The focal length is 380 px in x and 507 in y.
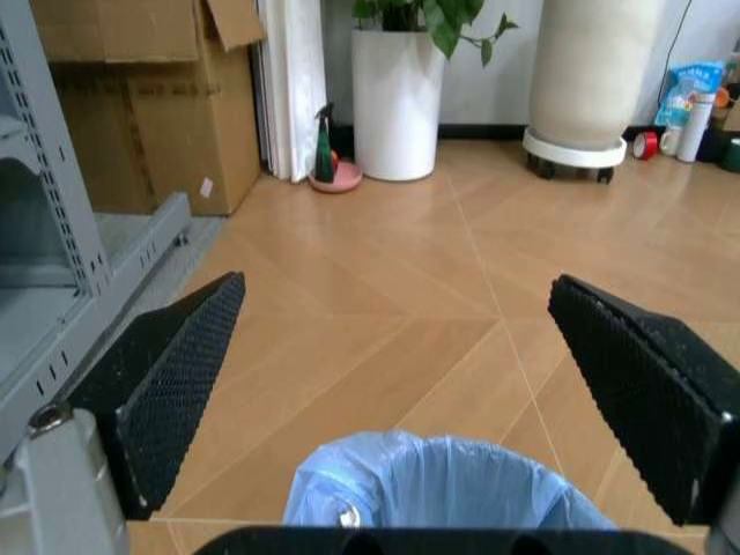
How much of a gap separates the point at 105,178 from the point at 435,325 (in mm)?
1114

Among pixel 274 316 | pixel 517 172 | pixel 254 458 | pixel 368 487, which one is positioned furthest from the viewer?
pixel 517 172

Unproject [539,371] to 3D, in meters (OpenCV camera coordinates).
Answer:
(0.350, 0.141, 0.754)

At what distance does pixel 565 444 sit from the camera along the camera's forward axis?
634 millimetres

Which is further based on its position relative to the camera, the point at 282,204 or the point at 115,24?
the point at 282,204

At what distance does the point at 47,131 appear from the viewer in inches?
27.07

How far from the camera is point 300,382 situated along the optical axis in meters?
0.74

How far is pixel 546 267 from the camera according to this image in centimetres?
103.5

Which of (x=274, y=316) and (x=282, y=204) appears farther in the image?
(x=282, y=204)

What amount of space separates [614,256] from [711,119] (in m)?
1.09

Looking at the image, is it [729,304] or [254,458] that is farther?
[729,304]

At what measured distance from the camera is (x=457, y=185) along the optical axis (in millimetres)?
1457

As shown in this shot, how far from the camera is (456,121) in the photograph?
1893mm

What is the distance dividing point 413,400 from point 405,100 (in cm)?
93.6

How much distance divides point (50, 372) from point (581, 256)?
4.115 feet

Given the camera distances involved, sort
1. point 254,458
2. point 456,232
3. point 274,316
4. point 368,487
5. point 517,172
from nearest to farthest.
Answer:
point 368,487, point 254,458, point 274,316, point 456,232, point 517,172

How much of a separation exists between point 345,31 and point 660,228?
4.400 ft

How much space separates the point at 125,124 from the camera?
3.729 ft

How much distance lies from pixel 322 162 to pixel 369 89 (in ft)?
0.88

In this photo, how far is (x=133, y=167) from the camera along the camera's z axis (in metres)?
1.19

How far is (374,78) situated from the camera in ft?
4.44

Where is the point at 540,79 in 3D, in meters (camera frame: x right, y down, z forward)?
(0.683, -0.588, 1.456)

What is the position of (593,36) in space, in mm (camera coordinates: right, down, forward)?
(787, -630, 1281)
